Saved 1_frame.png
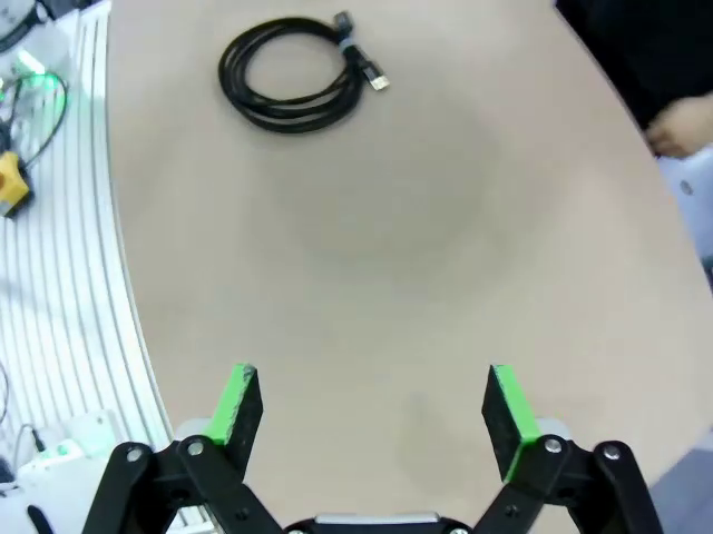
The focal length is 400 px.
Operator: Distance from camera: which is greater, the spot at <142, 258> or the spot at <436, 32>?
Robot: the spot at <436, 32>
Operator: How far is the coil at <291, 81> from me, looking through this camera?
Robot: about 38.7 cm
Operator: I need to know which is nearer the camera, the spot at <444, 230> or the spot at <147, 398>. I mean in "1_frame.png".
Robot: the spot at <444, 230>
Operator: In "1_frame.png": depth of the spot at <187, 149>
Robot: about 36.8 cm
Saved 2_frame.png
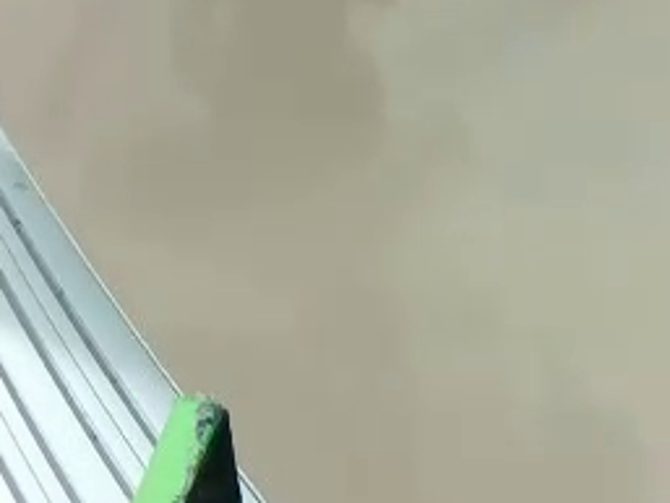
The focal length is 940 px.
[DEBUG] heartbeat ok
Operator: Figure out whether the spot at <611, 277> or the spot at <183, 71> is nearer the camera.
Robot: the spot at <611, 277>
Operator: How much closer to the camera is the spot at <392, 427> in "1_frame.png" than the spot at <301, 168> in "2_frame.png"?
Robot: 15.5 cm
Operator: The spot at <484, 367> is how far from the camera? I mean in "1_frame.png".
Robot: about 33.4 cm
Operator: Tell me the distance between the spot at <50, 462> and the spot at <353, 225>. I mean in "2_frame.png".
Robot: about 25.5 cm
